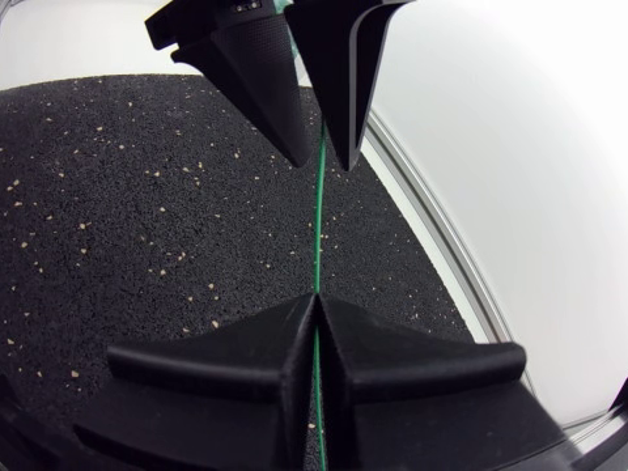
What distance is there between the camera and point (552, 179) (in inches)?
15.45

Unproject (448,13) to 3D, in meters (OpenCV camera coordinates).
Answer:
(0.263, -0.432, 0.419)

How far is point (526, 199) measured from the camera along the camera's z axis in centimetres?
43.6

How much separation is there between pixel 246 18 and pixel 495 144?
49.8cm

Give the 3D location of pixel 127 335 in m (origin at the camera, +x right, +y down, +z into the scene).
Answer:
(-0.136, 0.074, 0.178)

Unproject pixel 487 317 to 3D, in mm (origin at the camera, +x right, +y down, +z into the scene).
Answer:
(339, 165, 499)

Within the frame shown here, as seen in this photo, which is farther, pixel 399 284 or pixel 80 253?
pixel 399 284

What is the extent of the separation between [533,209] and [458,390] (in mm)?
548

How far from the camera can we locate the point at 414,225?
51.5cm

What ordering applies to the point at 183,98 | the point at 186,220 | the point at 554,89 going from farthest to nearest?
the point at 554,89 > the point at 183,98 > the point at 186,220

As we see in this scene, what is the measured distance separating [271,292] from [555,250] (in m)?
0.504

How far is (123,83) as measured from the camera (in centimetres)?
26.9

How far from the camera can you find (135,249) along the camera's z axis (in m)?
0.211

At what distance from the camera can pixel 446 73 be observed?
1.541 feet

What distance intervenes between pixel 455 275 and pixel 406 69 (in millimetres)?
424

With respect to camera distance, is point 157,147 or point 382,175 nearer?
point 157,147

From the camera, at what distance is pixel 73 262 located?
0.173m

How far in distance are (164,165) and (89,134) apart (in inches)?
3.57

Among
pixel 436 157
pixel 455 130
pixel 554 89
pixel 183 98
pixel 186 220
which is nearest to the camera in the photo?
pixel 186 220

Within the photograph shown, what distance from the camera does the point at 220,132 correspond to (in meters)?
0.327

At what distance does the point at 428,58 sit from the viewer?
0.481 metres

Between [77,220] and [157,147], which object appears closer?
[77,220]

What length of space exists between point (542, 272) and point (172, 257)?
591 mm
